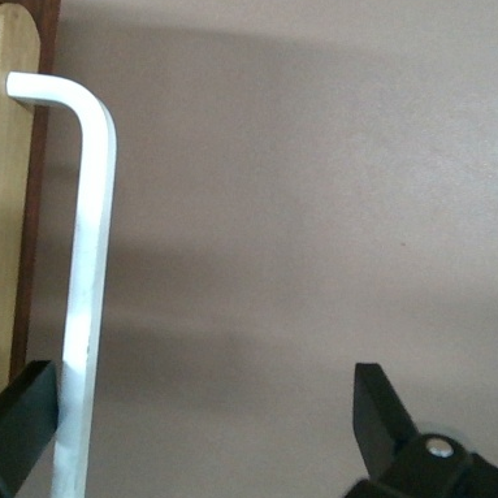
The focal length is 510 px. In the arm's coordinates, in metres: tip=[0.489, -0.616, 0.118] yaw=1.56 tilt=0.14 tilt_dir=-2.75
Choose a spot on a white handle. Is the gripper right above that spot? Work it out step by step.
White handle: pixel (24, 86)
Spot straight below the gripper: (233, 315)
Error right in the picture ≈ -0.048 m
Error up in the picture ≈ 0.094 m
Picture right, in the arm's axes = (cos(yaw), sin(yaw)) = (cos(1.56), sin(1.56)) = (0.011, 1.000)
Picture up, in the arm's axes = (-sin(yaw), cos(yaw)) = (-1.000, 0.011)
Move = error right · picture right + error up · picture up = -0.048 · (0.011, 1.000) + 0.094 · (-1.000, 0.011) = (-0.095, -0.047) m
Goal = tip + move = (0.489, -0.616) + (-0.095, -0.047) = (0.394, -0.663) m
Distance to move = √((-0.095)² + (-0.047)²) = 0.106 m
Lined up (within 0.02 m)? 0.106 ≥ 0.02, so no
